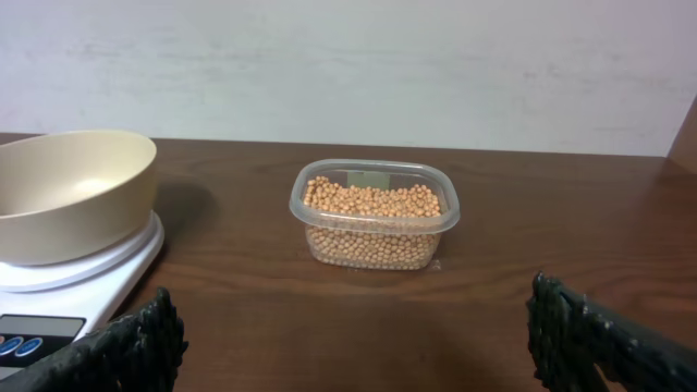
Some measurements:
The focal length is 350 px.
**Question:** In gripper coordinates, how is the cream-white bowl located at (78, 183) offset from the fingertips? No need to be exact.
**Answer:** It's 29 centimeters to the left, 8 centimeters down and 27 centimeters forward in the gripper's frame.

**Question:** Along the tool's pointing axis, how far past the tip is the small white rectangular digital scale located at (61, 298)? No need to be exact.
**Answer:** 15 centimeters or so.

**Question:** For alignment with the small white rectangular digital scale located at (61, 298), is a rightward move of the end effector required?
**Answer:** no

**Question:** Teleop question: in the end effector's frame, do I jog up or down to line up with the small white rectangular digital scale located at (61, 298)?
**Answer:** Shift down.

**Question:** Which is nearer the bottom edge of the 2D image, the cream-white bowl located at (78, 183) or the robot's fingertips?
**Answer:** The robot's fingertips are closer to the bottom edge than the cream-white bowl located at (78, 183).

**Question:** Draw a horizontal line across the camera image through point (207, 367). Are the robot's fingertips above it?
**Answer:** Yes.

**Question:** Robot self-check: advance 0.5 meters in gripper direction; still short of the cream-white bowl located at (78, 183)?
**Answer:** no

